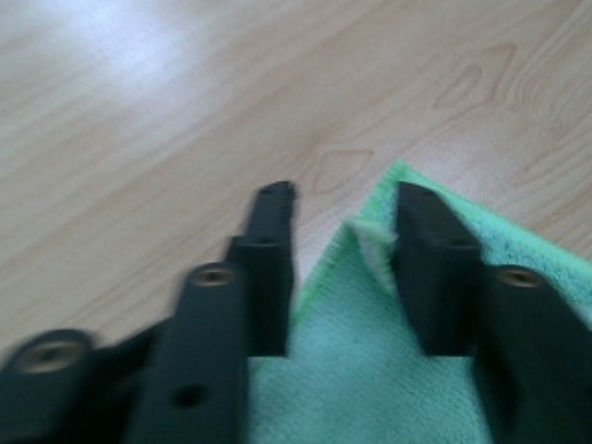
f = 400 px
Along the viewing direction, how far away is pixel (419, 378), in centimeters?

Along the camera's viewing axis, pixel (419, 378) is 11.6 centimeters out.

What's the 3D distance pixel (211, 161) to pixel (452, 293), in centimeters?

Going straight from pixel (211, 161) to pixel (452, 293) covers 11.4 centimeters.

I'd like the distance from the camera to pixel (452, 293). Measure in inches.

The range from the camera to pixel (452, 293) is 3.1 inches.

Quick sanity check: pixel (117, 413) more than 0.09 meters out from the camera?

No

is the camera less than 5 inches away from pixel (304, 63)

No

